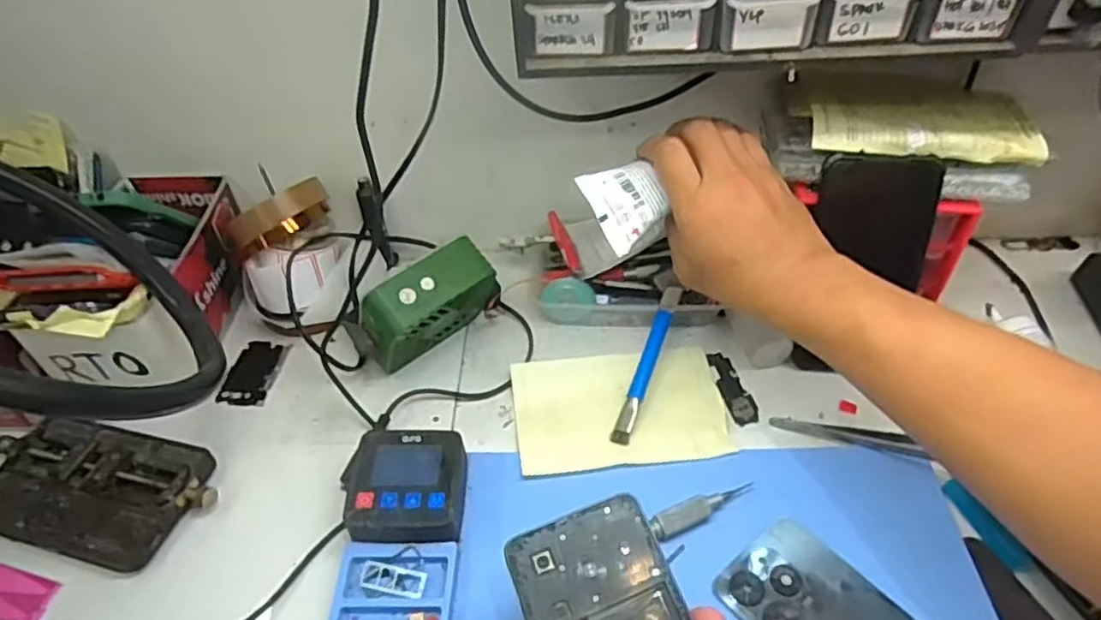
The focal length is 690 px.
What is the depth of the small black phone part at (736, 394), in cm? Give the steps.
Edges: (716, 352), (750, 424)
Physical size across the line of sight ≈ 6.0 cm
Apparent size = √((750 − 716)² + (424 − 352)²) = 80 px
Depth = focal length × physical size ÷ apparent size = 690 × 6.0 ÷ 80 = 51.8 cm
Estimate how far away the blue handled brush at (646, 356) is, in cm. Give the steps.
Edges: (676, 285), (617, 444)
Physical size across the line of sight ≈ 12.6 cm
Apparent size = √((676 − 617)² + (444 − 285)²) = 170 px
Depth = focal length × physical size ÷ apparent size = 690 × 12.6 ÷ 170 = 51.1 cm
